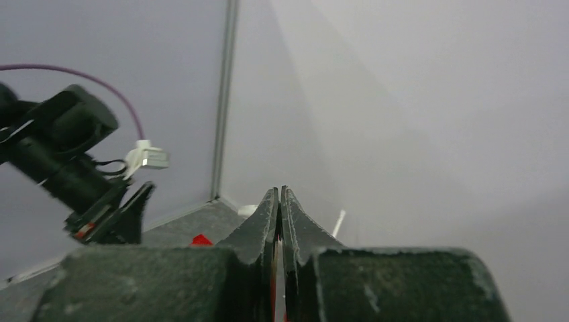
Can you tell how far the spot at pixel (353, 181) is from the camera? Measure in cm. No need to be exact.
79cm
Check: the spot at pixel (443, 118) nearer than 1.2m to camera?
yes
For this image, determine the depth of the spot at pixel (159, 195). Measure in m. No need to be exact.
1.01m
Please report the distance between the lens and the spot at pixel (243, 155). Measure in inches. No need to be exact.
42in
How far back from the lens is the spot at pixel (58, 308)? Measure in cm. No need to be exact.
3cm
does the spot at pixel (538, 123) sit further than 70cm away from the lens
no
